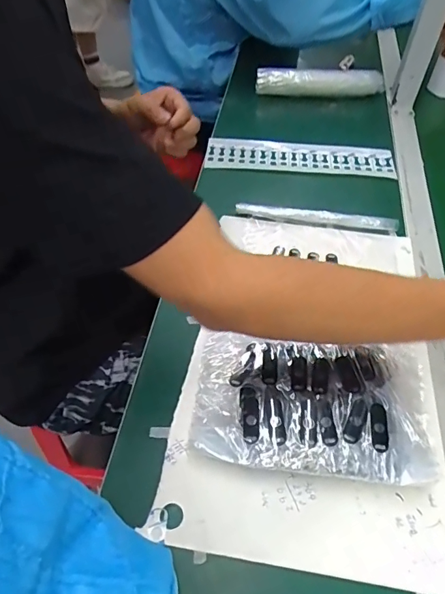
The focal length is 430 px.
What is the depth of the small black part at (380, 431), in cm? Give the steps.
Edge pixels: (377, 402), (381, 453)
Real size ≈ 4.4 cm
Apparent size = √((381 - 377)² + (453 - 402)²) = 51 px
Distance = focal length · real size / apparent size = 430 · 4.4 / 51 = 37.1 cm
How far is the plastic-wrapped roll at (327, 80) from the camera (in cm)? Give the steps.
Edge pixels: (255, 81), (383, 84)
Real size ≈ 22.7 cm
Apparent size = √((383 - 255)² + (84 - 81)²) = 128 px
Distance = focal length · real size / apparent size = 430 · 22.7 / 128 = 76.3 cm
